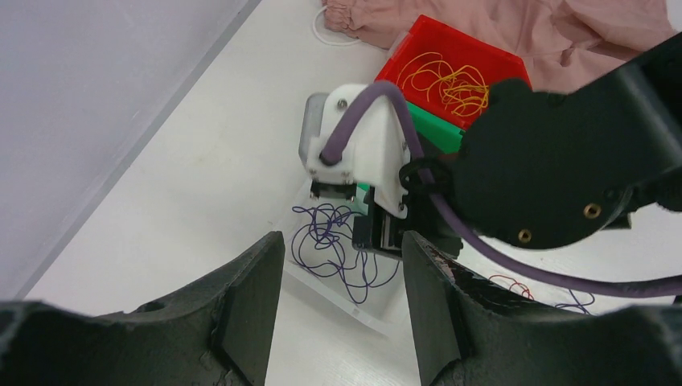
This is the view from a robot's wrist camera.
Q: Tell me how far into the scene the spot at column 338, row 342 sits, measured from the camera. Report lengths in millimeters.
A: 421 millimeters
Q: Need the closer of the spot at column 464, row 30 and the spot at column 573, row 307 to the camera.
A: The spot at column 573, row 307
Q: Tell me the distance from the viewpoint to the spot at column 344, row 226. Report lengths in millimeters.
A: 453 millimeters
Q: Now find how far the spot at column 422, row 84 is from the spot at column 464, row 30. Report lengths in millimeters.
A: 94 millimeters
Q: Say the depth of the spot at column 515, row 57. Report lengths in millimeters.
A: 430 millimeters
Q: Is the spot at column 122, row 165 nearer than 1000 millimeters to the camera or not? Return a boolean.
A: True
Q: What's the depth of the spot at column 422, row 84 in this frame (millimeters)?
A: 489 millimeters
